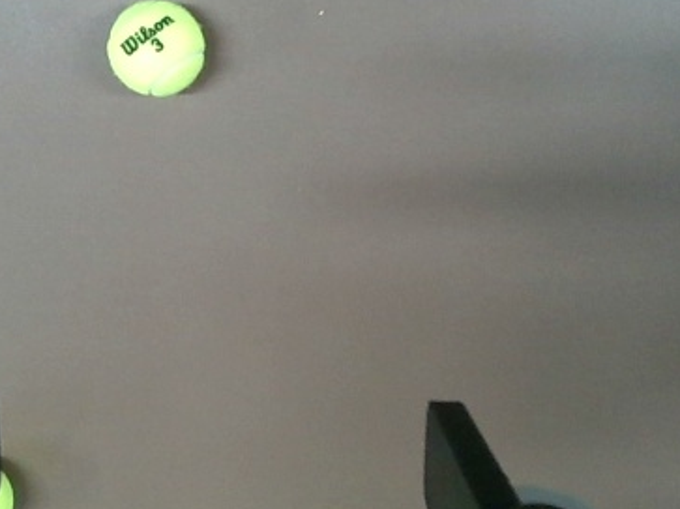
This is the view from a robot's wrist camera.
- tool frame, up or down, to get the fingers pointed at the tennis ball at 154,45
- Up.
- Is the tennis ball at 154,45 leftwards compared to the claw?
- Yes.
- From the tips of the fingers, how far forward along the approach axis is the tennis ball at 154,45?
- 13.6 inches.
